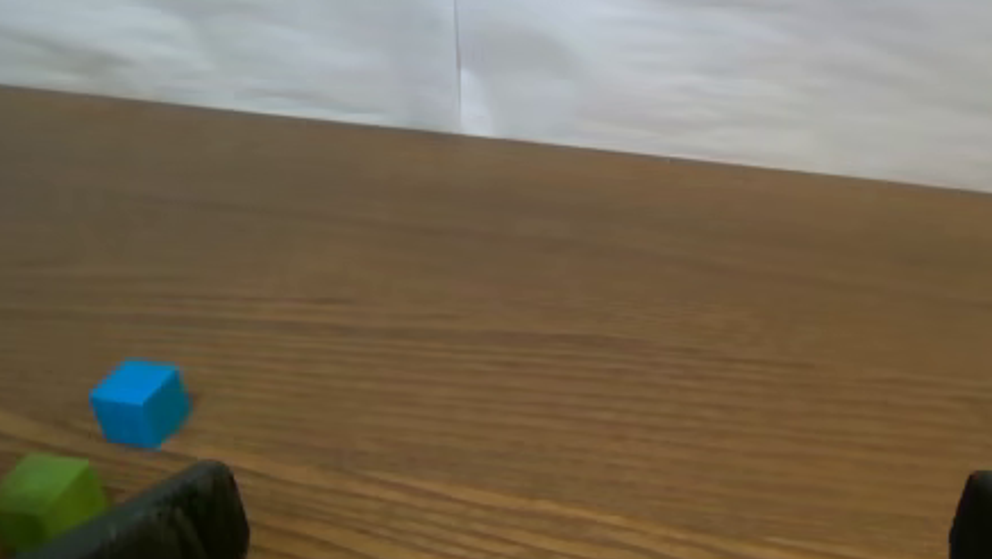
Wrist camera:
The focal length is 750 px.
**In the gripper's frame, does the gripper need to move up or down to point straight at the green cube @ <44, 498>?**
You'd move down.

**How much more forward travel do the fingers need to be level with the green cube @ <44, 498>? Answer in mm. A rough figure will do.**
123 mm or so.

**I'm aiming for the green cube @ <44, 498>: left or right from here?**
It's left for the green cube @ <44, 498>.

